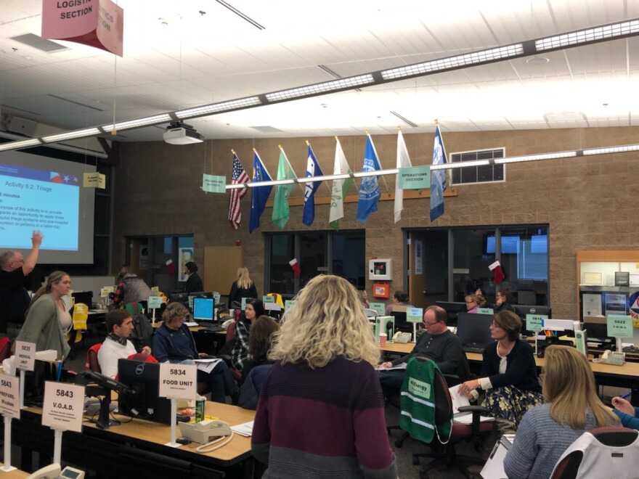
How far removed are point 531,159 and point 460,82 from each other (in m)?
1.96

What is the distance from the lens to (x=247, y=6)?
5.08m

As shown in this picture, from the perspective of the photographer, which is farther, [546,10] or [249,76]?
[249,76]

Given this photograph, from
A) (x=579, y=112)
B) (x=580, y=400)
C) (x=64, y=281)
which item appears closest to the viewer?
(x=580, y=400)

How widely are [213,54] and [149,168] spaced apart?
8.37 metres

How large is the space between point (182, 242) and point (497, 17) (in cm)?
1051

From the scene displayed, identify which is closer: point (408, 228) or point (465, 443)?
point (465, 443)

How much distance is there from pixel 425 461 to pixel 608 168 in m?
6.59

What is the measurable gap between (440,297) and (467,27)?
22.1 ft

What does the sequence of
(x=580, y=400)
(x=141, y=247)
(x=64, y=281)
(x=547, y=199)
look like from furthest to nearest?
(x=141, y=247), (x=547, y=199), (x=64, y=281), (x=580, y=400)

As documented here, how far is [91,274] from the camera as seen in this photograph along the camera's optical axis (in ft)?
46.3

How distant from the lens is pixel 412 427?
4215 mm

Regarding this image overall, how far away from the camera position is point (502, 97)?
24.0 ft

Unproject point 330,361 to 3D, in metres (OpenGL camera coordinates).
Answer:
(0.04, -0.41, -1.86)

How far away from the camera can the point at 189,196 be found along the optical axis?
533 inches

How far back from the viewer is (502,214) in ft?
32.6

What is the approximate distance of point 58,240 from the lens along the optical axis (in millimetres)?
12500

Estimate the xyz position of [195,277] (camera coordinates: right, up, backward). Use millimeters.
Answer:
(-2441, -752, -10766)

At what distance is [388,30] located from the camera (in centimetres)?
534

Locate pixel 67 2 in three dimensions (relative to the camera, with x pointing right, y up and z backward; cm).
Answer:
(-175, 165, -379)

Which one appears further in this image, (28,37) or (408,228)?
(408,228)

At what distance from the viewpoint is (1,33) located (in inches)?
249

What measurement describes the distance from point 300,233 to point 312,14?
7.49m
